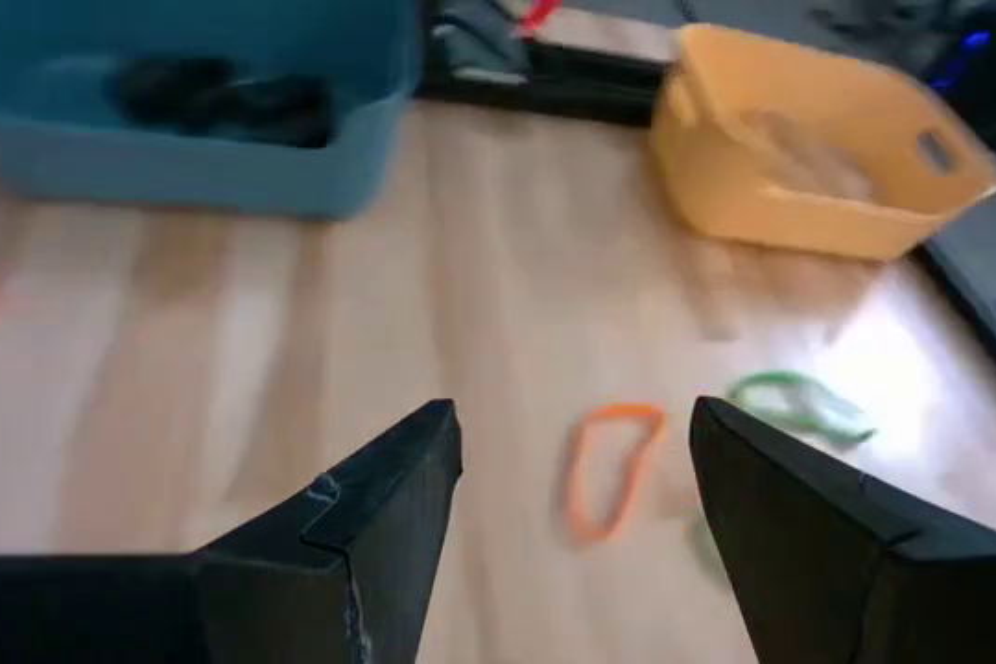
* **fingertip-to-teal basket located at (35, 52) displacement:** Left 27.1cm; up 8.1cm; forward 24.6cm
